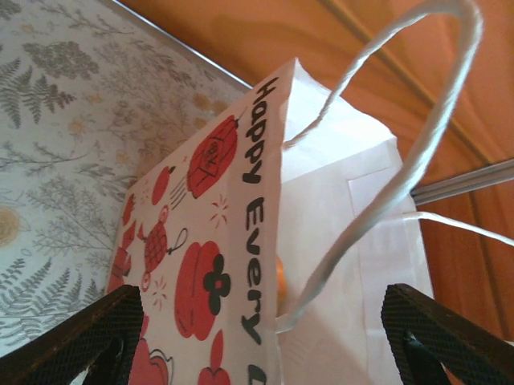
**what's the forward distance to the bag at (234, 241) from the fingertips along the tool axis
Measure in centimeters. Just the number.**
5.8

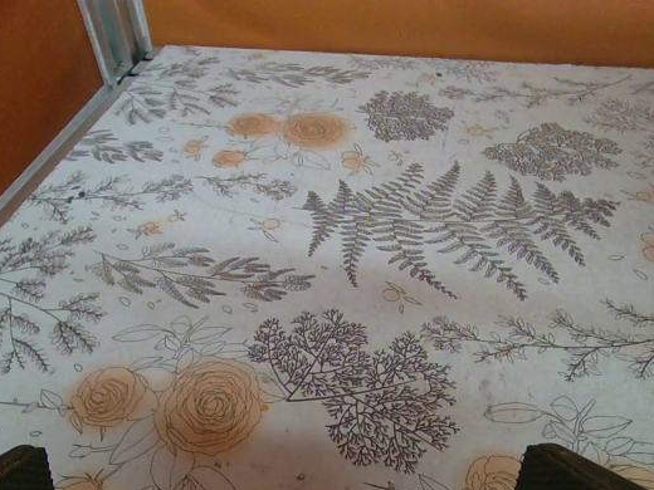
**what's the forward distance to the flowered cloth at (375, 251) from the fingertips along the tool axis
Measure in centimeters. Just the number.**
14.8

